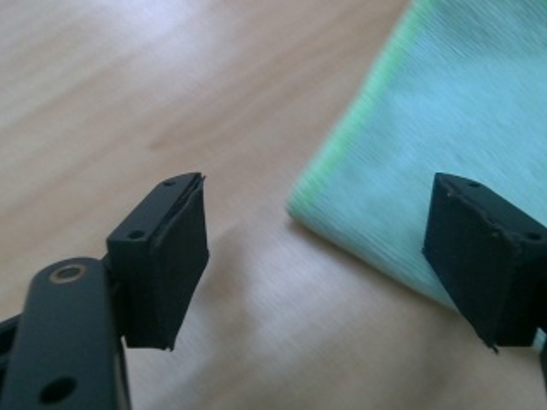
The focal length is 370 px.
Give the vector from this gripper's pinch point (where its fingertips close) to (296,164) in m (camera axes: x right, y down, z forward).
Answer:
(-0.003, -0.010, 0.023)

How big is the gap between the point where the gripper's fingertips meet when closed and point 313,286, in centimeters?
3.0

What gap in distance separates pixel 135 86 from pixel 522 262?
14.5 centimetres

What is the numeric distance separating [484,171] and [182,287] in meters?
0.094

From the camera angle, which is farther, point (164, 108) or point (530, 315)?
point (164, 108)

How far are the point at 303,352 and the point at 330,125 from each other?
7.9cm

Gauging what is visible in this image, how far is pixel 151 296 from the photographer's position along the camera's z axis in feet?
0.239

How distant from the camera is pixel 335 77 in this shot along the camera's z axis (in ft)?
0.473

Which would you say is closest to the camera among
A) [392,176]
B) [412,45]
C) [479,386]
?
[479,386]

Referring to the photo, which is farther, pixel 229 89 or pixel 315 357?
pixel 229 89

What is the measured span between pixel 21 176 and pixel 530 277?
159 mm

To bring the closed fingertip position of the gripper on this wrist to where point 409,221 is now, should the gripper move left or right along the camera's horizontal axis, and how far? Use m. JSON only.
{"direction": "right", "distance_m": 0.030}

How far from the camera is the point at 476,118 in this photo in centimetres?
13.0

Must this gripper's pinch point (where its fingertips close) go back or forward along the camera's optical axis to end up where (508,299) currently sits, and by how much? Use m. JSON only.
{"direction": "back", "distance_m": 0.039}

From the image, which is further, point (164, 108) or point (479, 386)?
point (164, 108)

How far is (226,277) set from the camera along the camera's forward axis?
0.383 feet

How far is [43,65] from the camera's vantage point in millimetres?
160

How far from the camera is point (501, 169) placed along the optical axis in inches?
4.53

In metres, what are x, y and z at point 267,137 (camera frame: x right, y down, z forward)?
(-0.002, -0.025, 0.136)

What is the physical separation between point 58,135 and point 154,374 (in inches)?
3.78

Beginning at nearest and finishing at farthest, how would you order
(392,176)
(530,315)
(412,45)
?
(530,315) < (392,176) < (412,45)

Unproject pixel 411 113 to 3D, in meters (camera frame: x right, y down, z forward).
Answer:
(0.050, -0.033, 0.132)

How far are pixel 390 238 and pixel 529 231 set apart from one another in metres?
0.047

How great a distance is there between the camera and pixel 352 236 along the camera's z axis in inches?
4.49

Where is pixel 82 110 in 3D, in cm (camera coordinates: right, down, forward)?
(-7.4, -3.7, 14.9)

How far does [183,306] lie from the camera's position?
0.085 m

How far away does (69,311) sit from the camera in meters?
0.061
